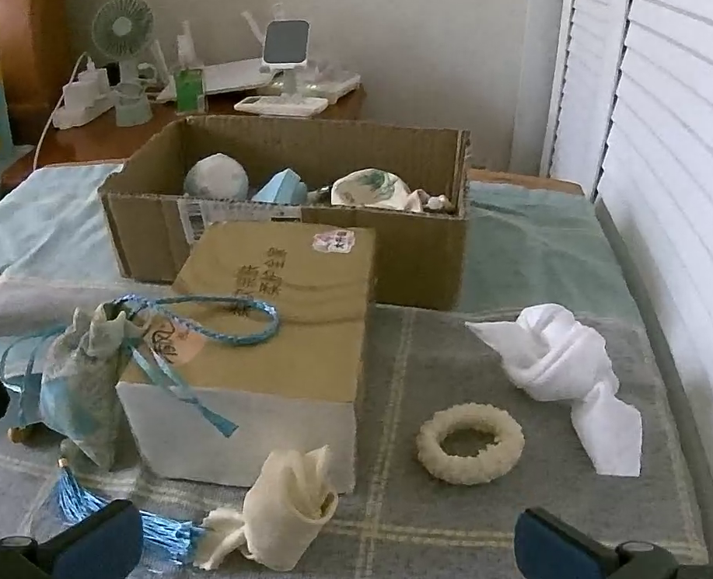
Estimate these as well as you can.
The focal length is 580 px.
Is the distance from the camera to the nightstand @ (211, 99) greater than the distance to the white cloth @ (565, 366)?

Yes.

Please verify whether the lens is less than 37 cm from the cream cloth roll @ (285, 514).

Yes.

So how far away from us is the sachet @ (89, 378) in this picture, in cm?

22.6 cm.

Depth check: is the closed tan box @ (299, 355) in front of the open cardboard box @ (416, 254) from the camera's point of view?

Yes.

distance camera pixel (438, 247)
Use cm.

31.9 cm.

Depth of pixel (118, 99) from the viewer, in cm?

82.3 cm.

